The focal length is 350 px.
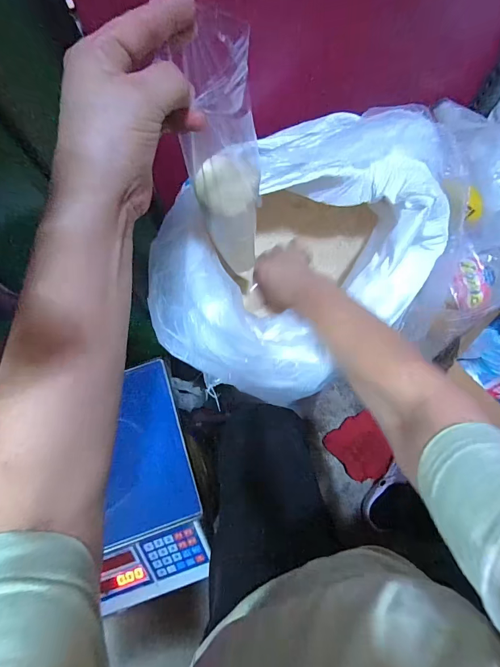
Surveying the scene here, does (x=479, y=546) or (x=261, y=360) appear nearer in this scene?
(x=479, y=546)

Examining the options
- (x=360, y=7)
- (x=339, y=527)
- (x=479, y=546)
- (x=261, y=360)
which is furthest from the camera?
(x=339, y=527)

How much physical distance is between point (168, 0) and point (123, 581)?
0.626m

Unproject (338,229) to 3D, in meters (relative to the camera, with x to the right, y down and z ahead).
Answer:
(0.147, -0.173, 0.579)

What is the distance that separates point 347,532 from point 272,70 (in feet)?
3.169

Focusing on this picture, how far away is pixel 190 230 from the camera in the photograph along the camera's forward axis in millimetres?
420

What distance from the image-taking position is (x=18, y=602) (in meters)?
0.181

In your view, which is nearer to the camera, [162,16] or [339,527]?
[162,16]

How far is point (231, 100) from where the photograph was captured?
0.250 meters

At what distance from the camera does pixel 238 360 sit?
0.393 m

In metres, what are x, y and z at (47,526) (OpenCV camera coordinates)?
(-0.122, 0.116, 0.216)

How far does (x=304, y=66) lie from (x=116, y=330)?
1.998ft

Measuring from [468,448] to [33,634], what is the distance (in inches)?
10.36

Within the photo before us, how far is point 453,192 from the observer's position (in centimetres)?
42.5

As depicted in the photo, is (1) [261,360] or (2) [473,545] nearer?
(2) [473,545]

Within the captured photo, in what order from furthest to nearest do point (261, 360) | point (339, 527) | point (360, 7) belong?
1. point (339, 527)
2. point (360, 7)
3. point (261, 360)

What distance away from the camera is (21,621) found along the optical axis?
0.575 ft

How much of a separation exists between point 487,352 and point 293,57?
717mm

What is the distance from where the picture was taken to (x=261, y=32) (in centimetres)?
54.5

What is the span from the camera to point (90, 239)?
0.667 feet

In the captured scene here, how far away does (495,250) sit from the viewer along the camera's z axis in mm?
565

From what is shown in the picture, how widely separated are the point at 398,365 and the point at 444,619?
0.174 m

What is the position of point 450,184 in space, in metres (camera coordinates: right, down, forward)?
(0.247, -0.183, 0.426)
